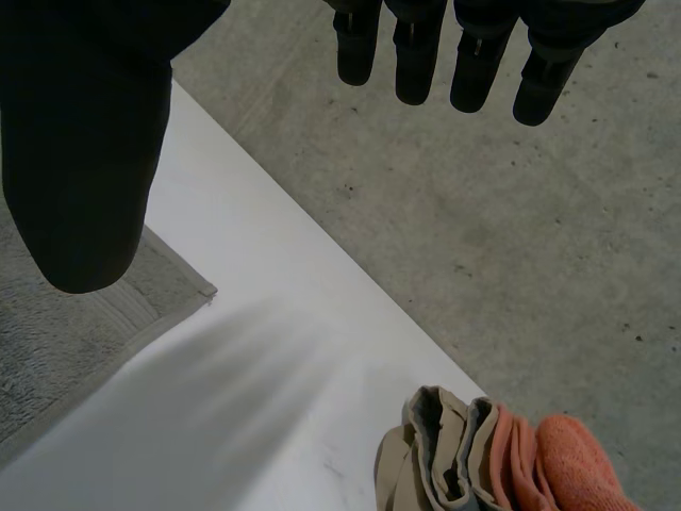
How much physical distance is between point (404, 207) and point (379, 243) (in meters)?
0.068

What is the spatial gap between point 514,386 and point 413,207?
30.6 cm

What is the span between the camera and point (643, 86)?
519mm

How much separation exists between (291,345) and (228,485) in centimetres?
14.4

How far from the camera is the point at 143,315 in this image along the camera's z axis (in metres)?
0.262

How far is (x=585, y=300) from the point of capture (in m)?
0.574

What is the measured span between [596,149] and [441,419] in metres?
0.427

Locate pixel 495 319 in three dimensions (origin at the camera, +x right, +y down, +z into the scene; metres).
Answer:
(0.232, 0.100, 0.613)

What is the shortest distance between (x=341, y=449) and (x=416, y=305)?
14.65 inches

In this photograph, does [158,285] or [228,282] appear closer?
[158,285]

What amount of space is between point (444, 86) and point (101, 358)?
54.2 cm

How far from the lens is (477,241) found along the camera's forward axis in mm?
605

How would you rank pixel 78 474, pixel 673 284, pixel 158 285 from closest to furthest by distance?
1. pixel 78 474
2. pixel 158 285
3. pixel 673 284

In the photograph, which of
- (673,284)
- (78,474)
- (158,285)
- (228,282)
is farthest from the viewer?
(673,284)

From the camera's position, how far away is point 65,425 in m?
0.183

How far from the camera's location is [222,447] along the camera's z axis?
23.1 cm

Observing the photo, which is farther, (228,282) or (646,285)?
(646,285)

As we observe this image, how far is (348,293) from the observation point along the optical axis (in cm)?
53.5

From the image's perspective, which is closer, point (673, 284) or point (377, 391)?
point (377, 391)

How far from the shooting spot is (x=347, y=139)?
0.639 m

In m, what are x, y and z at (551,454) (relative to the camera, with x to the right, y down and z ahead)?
(0.159, 0.149, 0.306)

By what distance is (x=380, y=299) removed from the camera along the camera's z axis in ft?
2.006

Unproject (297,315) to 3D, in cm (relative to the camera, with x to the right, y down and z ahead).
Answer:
(-3.7, 6.0, 39.7)
